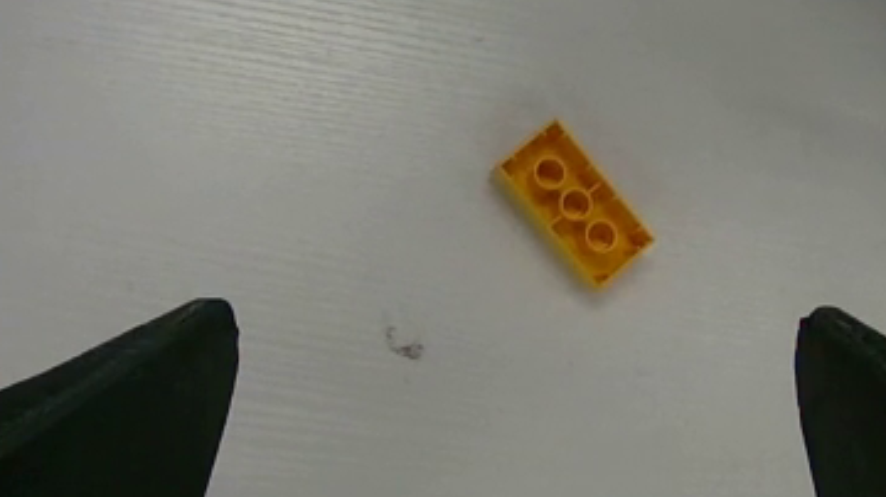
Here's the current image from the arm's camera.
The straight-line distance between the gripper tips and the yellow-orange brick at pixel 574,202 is 238 millimeters.
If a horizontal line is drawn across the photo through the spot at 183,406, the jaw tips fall above it.
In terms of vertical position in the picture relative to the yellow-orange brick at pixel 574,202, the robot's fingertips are further down.
